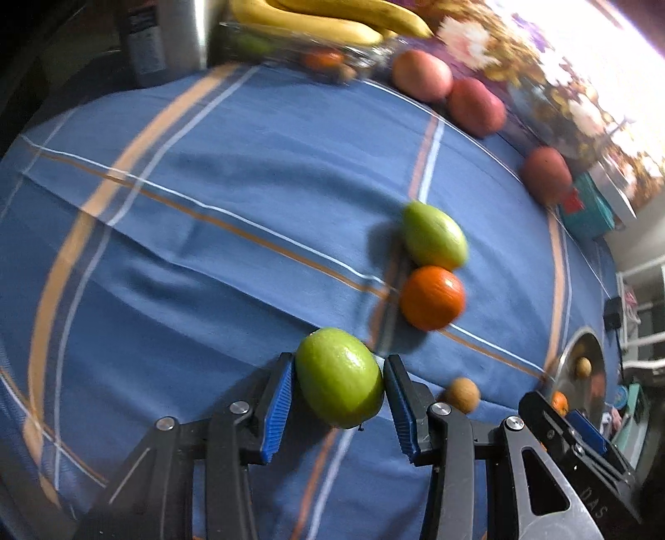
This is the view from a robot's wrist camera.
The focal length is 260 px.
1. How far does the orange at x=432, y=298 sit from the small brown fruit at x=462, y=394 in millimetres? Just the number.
68
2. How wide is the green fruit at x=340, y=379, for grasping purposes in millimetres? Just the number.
35
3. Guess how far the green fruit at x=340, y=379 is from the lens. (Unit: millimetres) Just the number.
97
